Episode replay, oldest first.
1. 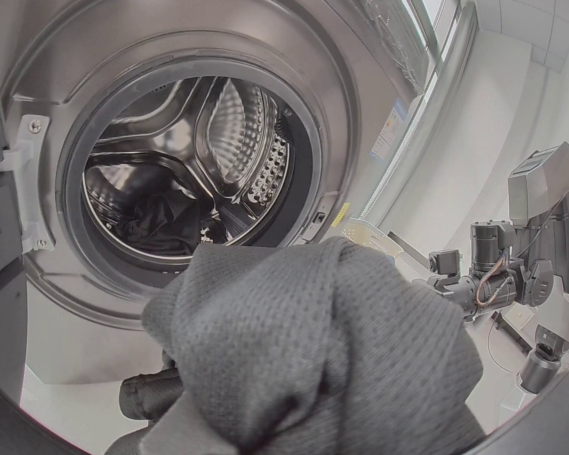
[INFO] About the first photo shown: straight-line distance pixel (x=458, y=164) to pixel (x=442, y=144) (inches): 10.4
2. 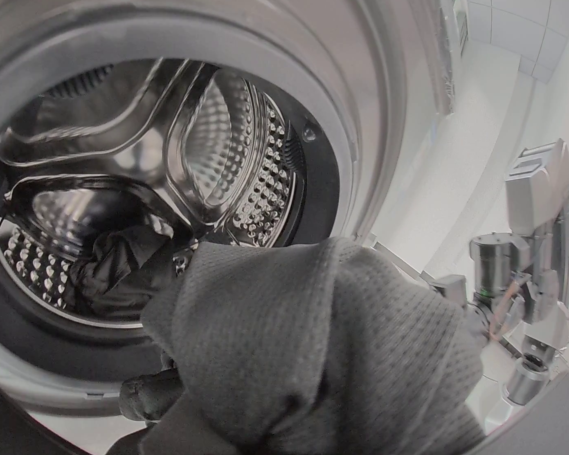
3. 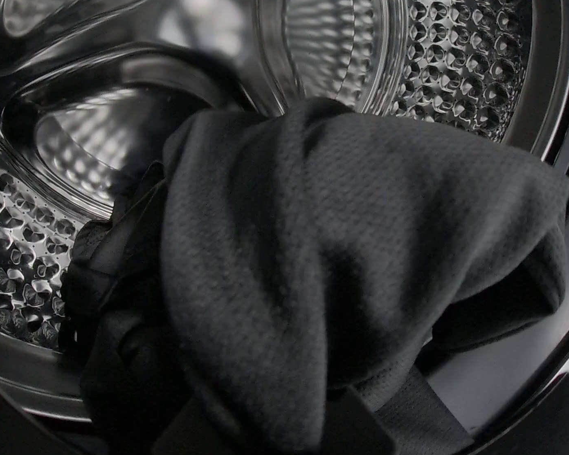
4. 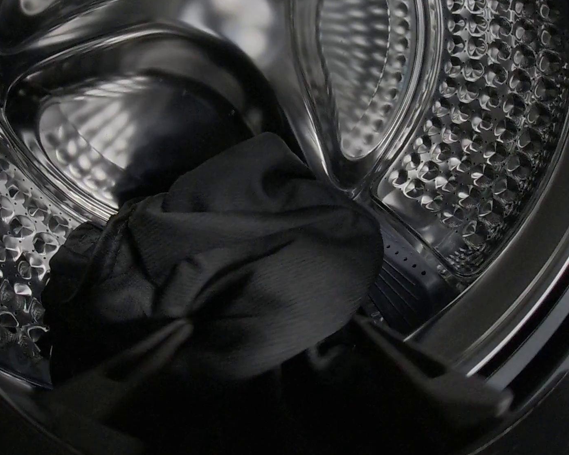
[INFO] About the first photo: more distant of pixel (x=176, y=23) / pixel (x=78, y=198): pixel (x=78, y=198)
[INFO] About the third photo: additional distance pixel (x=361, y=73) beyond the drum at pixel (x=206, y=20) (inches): 5.4
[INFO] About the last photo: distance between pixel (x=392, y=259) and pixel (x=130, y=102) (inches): 14.8
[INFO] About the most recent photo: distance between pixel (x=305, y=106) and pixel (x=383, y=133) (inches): 5.8
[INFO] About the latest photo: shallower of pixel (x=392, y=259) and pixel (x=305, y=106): pixel (x=305, y=106)
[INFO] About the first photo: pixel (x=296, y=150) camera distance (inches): 11.6
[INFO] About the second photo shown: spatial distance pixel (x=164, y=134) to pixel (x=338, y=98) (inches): 11.5
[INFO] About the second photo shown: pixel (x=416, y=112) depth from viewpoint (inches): 7.1
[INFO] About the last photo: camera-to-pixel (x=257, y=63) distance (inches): 5.5
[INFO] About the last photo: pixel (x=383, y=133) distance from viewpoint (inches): 10.5
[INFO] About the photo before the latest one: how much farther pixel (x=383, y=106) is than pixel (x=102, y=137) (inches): 4.8
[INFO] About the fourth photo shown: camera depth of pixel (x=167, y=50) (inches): 4.6
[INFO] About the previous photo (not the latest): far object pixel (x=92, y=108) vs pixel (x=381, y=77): pixel (x=381, y=77)
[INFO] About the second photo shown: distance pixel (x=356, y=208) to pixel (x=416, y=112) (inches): 4.8
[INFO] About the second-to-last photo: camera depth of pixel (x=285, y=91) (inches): 7.8
